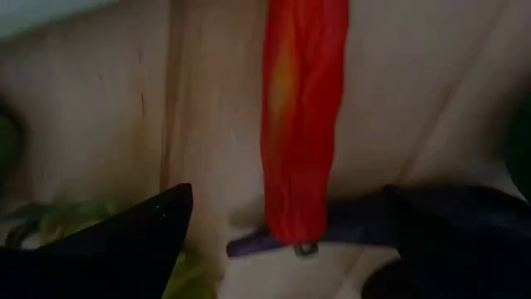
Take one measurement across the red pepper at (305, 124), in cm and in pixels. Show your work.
True span ~ 3.1 cm
Edge pixels: (261, 122), (335, 127)
Span in pixels = sqrt((335 - 261)**2 + (127 - 122)**2) = 74 px
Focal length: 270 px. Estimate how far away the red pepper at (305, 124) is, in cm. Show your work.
Depth = focal length * true span / span in pixels = 270 * 3.1 / 74 = 11.3 cm
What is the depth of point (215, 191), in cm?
15.5
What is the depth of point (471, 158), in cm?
16.3
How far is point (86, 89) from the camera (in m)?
0.118
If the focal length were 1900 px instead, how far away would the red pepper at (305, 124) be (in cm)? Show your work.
Depth = focal length * true span / span in pixels = 1900 * 3.1 / 74 = 79.6 cm
